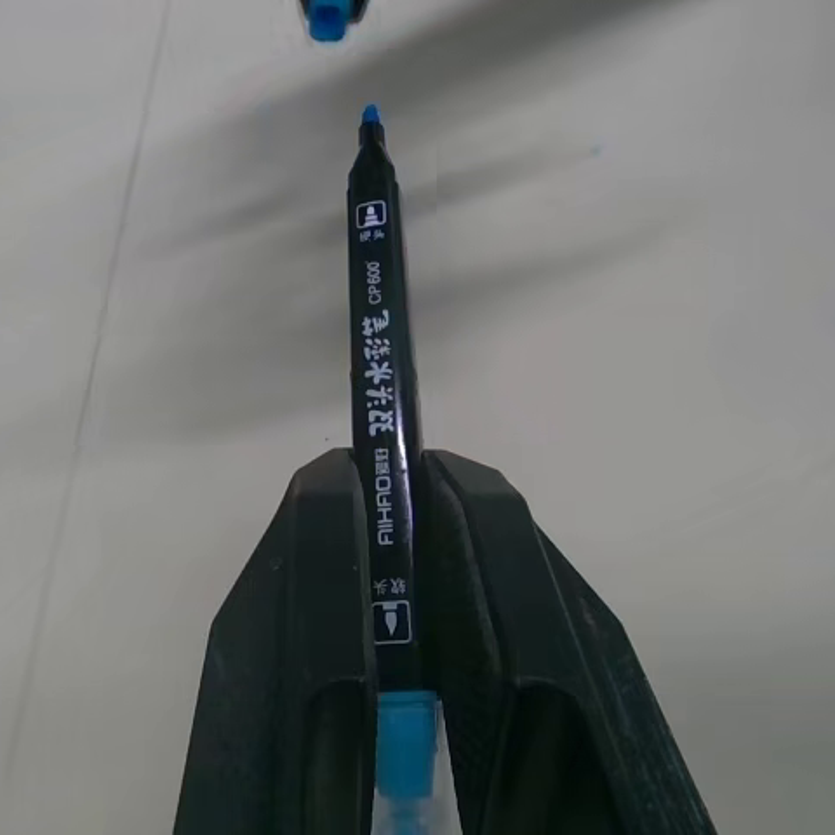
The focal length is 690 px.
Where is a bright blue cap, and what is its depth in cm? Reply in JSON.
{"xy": [407, 712], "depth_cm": 7.9}
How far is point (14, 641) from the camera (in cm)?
22.8
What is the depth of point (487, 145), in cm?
22.7
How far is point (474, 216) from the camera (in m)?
0.217
